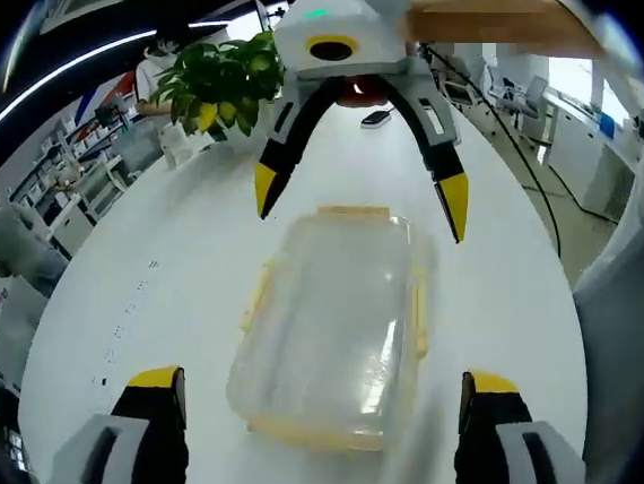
more distant of the potted green plant at (222, 78) / the surface at (259, 113):
The surface at (259, 113).
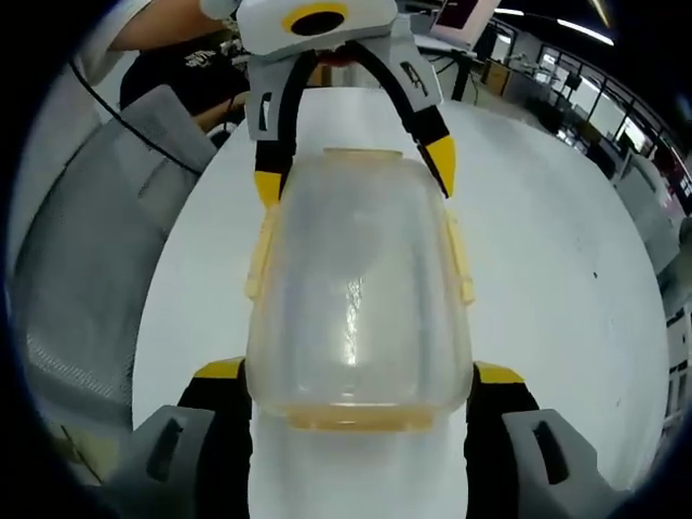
more distant of the bench at (551, 260) / the container at (357, 297):
The bench.
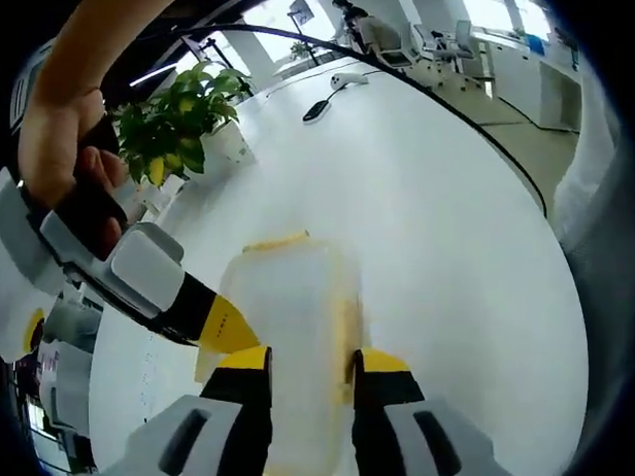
more distant of the potted plant at (178, 117) / the white tabletop at (441, 241):
The potted plant.
